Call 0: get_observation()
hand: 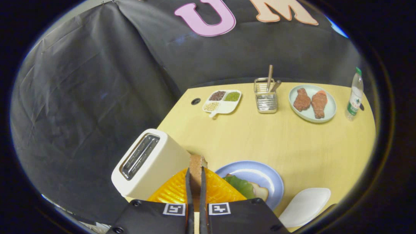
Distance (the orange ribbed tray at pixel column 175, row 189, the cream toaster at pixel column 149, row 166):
172 millimeters
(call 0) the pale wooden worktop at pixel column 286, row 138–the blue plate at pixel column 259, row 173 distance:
144 millimeters
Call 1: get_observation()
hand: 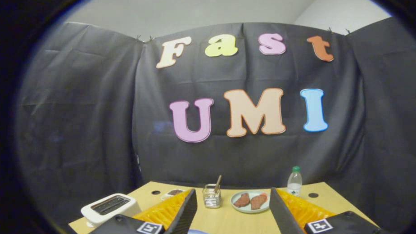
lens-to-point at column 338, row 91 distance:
636 millimeters
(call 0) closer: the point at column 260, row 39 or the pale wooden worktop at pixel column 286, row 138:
the pale wooden worktop at pixel column 286, row 138
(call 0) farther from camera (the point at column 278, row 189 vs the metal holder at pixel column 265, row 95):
the metal holder at pixel column 265, row 95
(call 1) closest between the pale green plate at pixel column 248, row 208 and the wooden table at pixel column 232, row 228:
the wooden table
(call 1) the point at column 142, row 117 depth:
1011 millimeters
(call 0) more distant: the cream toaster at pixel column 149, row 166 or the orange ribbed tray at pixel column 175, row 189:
the cream toaster
